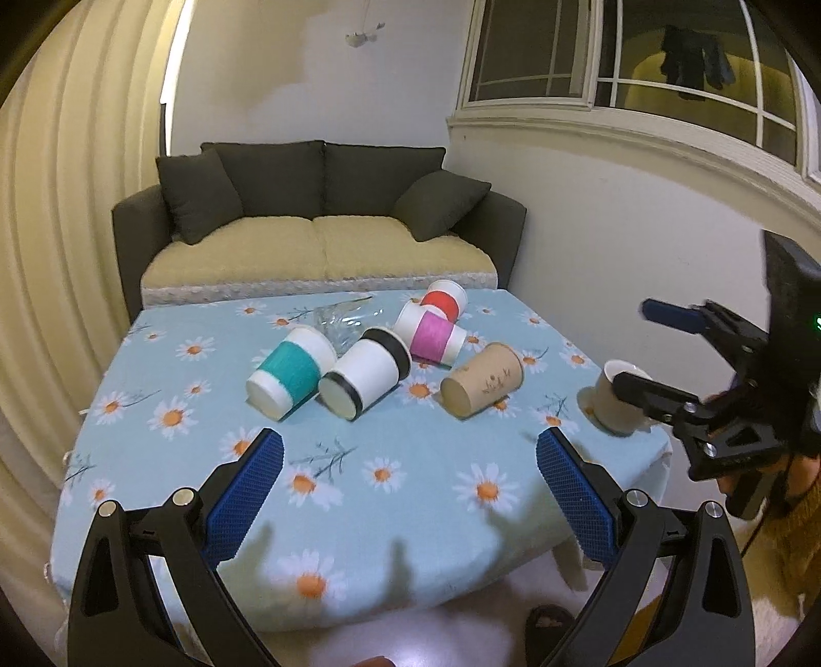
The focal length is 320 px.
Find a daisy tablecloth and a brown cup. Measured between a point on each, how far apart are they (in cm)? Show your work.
Daisy tablecloth: pixel (358, 492), depth: about 26.2 cm
Brown cup: pixel (484, 378), depth: about 34.7 cm
Difference across the image: about 16.0 cm
Depth difference = 34.7 - 26.2 = 8.5 cm
Straight-line distance = sqrt(difference across the image^2 + depth difference^2) = sqrt(16.0^2 + 8.5^2) = 18.1 cm
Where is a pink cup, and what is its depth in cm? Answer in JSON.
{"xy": [429, 339], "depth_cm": 41.6}
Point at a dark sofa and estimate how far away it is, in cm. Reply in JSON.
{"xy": [318, 231], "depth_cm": 102.4}
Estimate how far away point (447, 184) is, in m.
1.08
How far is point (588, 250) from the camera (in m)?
0.79
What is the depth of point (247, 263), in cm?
77.4
